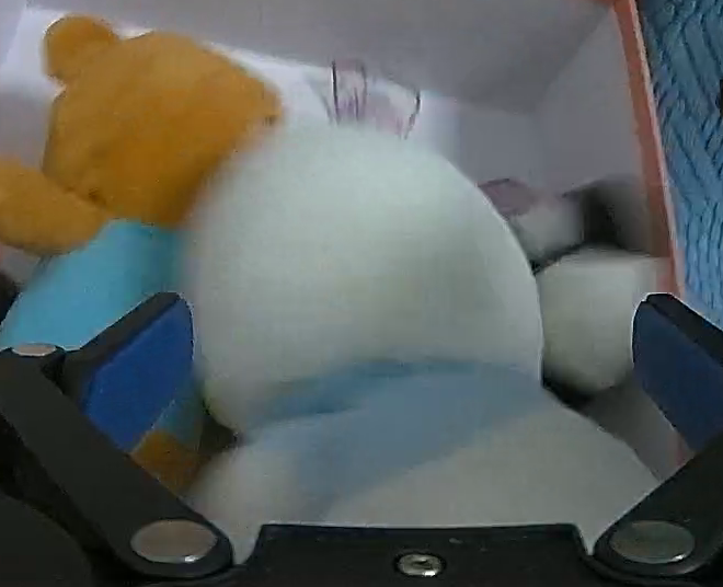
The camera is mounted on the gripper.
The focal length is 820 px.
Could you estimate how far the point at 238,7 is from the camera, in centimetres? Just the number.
40.9
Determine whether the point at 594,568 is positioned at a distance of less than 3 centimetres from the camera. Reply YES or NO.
NO
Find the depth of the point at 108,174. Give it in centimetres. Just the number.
30.3
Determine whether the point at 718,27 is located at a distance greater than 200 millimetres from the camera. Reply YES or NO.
YES
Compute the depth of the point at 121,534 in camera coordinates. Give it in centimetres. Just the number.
6.9
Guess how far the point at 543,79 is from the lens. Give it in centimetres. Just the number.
43.6
